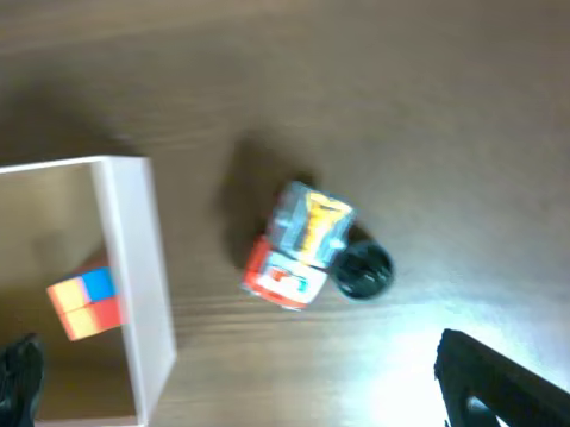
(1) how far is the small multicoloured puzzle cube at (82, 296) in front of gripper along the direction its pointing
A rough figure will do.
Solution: It's 0.18m.
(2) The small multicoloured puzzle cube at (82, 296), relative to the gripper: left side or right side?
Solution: It's left for the small multicoloured puzzle cube at (82, 296).
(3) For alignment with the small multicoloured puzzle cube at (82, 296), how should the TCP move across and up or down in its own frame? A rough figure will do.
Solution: In the tool frame, pointing the fingers straight at the small multicoloured puzzle cube at (82, 296) calls for a shift of 0.12m left and 0.12m down.
